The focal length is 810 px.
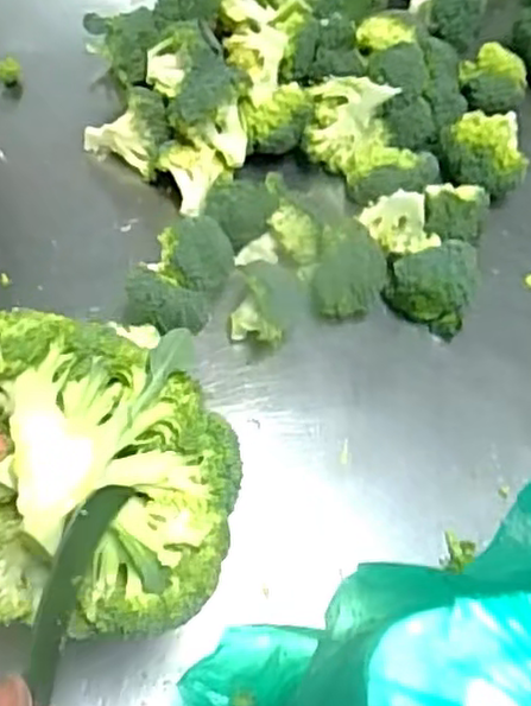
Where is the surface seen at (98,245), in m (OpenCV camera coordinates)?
(-0.117, -0.075, 0.560)

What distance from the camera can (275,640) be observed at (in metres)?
0.36

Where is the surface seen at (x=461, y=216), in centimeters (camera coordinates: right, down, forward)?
(12.5, -8.8, 54.9)

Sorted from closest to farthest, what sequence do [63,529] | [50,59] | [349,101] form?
[63,529]
[349,101]
[50,59]

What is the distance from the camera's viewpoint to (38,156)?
60.0cm

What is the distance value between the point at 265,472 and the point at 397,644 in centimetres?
29.2

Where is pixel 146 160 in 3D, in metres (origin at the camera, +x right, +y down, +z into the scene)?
(-0.085, -0.136, 0.579)

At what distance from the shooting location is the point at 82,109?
61.5cm

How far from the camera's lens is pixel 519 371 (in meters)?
0.55

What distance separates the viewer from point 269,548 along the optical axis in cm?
47.1

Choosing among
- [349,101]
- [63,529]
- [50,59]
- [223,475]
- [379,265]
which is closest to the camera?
[63,529]

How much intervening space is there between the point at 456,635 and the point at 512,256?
420 mm

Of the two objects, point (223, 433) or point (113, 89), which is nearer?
point (223, 433)

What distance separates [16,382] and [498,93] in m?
0.45

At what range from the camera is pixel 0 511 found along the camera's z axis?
0.34 m

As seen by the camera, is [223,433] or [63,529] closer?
[63,529]

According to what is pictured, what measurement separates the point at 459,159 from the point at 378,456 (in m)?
0.22

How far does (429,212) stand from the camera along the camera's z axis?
0.56 metres

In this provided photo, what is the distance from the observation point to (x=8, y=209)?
0.58m

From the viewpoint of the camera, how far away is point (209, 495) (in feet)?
1.12

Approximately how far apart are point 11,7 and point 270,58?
0.783ft

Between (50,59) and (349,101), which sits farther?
(50,59)

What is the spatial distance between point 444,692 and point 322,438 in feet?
1.02
